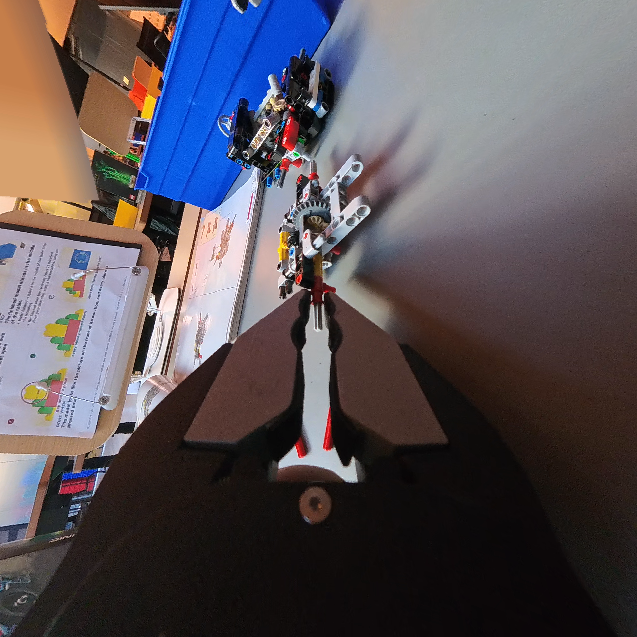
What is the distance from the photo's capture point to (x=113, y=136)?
58.93 inches

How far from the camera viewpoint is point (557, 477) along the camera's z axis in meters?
0.077

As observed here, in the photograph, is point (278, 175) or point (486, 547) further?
point (278, 175)

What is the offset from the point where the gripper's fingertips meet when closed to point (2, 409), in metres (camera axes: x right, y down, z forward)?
(-0.419, 0.136, 0.202)

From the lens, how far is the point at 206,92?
26.7 centimetres

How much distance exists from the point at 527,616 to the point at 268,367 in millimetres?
71

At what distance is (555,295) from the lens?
0.085m

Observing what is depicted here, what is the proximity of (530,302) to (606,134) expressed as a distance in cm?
5.6

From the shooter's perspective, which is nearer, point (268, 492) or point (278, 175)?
point (268, 492)

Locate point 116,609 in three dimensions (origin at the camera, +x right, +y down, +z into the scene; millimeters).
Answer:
(-29, 42, 39)

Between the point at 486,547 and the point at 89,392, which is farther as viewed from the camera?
the point at 89,392

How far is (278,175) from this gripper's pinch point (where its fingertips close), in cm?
16.0

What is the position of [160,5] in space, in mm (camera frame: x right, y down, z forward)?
(-1759, -3483, 2973)

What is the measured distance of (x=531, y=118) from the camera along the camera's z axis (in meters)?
0.101

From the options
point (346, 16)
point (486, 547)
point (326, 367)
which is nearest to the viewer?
point (486, 547)

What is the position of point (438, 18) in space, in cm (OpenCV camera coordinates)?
(6.5, -16.3, 14.5)

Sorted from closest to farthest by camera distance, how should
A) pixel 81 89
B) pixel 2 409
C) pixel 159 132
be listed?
pixel 159 132, pixel 2 409, pixel 81 89

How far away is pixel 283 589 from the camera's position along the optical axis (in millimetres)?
40

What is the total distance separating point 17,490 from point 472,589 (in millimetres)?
5021

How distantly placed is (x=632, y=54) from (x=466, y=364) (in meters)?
0.109

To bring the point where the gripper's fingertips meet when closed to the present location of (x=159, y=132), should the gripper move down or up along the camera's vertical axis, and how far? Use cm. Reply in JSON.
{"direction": "up", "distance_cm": 18.9}

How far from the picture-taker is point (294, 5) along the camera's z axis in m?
0.223

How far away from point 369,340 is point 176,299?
0.477 meters

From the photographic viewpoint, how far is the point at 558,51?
9.8 cm

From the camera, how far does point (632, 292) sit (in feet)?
0.240

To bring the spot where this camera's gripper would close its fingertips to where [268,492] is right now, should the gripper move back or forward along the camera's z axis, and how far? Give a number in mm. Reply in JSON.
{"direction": "back", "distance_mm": 101}
